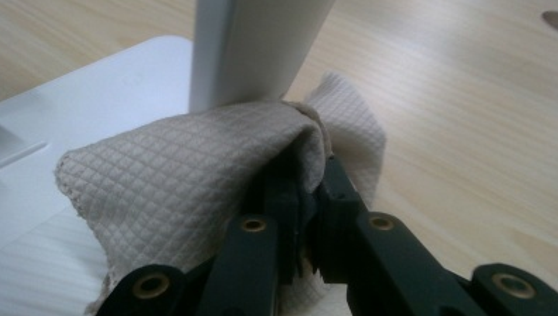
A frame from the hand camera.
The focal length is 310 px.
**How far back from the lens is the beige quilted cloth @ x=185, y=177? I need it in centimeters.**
7.4 cm.

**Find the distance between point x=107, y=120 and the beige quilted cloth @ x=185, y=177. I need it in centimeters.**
8.5 cm.

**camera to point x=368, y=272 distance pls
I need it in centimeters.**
6.2 cm.

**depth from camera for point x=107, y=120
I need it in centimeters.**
13.6 cm.

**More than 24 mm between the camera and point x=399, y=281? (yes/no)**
Yes.

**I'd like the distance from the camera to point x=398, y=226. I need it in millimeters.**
68 mm.

